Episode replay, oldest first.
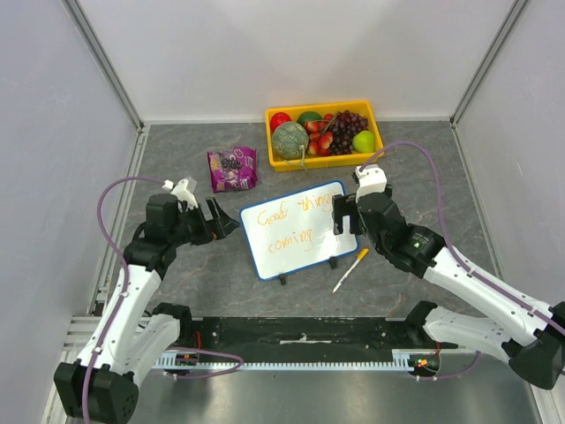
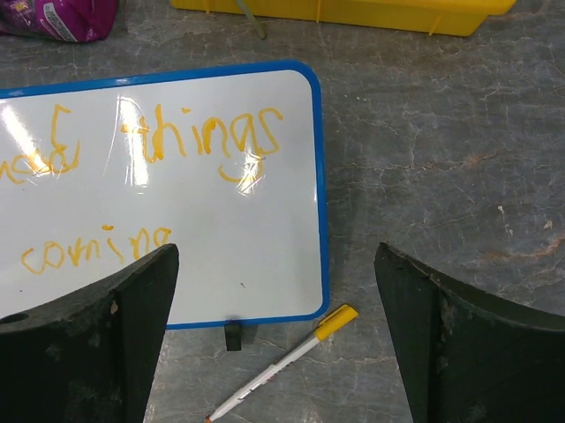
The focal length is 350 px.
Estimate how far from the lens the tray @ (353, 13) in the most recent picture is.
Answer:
About 0.362 m
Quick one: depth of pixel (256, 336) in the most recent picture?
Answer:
About 0.328 m
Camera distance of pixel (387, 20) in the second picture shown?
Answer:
About 0.369 m
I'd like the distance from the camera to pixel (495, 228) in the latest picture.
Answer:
About 0.341 m
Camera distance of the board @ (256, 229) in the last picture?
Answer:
About 0.267 m
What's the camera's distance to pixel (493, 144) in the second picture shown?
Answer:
About 0.358 m
